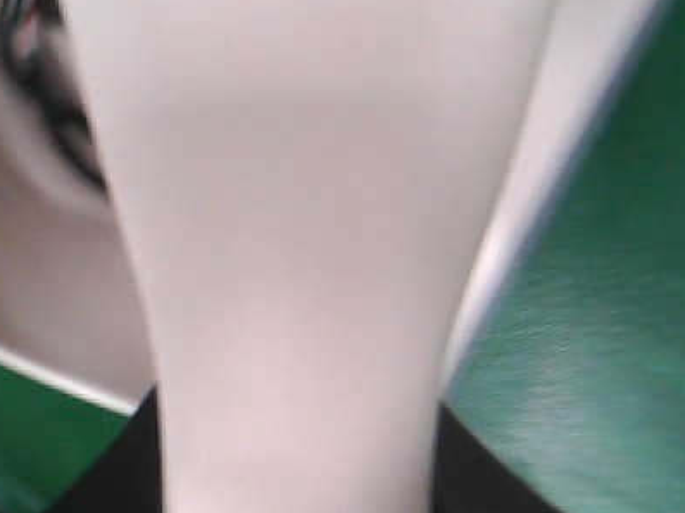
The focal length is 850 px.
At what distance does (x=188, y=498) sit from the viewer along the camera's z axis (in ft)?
0.264

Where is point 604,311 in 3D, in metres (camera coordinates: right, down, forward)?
(0.061, 0.013, 0.207)

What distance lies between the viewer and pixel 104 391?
0.165 metres

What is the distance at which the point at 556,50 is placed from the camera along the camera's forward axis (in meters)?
0.186

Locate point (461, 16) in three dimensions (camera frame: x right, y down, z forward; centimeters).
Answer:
(1.0, -2.1, 7.2)

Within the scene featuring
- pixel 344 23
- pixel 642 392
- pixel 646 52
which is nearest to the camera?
pixel 344 23

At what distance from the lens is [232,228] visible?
76 millimetres

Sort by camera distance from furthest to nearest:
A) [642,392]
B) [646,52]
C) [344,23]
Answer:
1. [642,392]
2. [646,52]
3. [344,23]

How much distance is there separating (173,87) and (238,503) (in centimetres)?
3.8

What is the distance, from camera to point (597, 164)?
7.73 inches

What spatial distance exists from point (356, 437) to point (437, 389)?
0.033ft

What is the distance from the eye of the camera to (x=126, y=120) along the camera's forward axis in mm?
74

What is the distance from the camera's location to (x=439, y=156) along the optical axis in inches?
3.02

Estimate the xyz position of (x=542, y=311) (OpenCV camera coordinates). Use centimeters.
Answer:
(4.8, 1.3, 21.0)

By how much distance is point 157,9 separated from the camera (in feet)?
0.228

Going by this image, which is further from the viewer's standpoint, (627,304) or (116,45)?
(627,304)

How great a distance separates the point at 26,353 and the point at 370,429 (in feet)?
0.330

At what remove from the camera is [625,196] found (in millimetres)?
198

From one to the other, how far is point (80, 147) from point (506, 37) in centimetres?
14.3

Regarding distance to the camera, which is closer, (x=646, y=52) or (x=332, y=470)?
(x=332, y=470)

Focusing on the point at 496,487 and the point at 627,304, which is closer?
the point at 496,487

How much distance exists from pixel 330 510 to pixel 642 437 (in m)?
0.153
